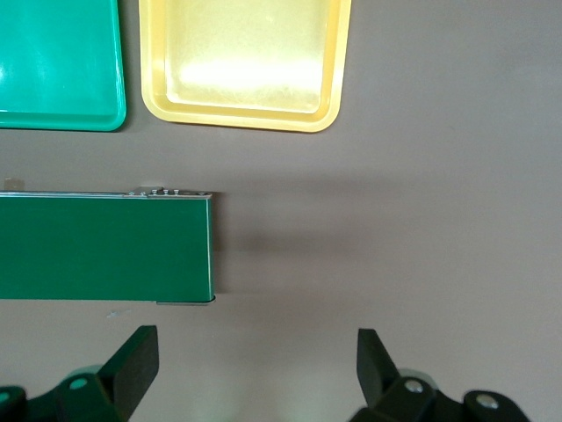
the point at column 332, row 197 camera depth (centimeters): 51.4
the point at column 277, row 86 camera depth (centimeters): 47.3
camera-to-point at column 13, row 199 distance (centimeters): 44.2
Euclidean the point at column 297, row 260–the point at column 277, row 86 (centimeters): 26.3
